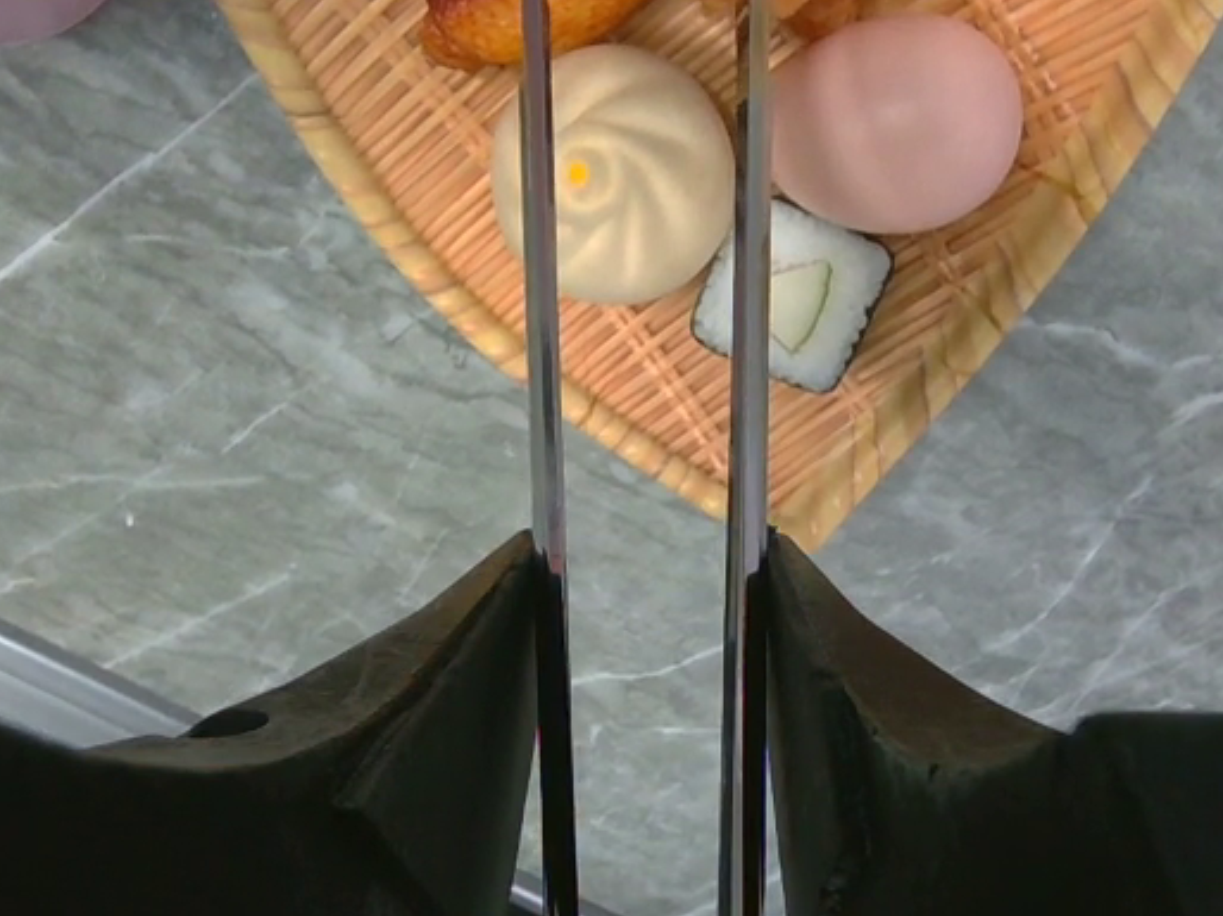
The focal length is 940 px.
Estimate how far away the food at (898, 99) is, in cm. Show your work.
Actual size ≈ 4.4 cm
Edges: (898, 17), (898, 231)
Apparent size = 231 − 17 = 214 px
Distance from the camera = focal length × actual size / apparent size = 940 × 4.4 / 214 = 19.3 cm
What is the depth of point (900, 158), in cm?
19.6
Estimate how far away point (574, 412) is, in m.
0.255
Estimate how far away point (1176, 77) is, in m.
0.193
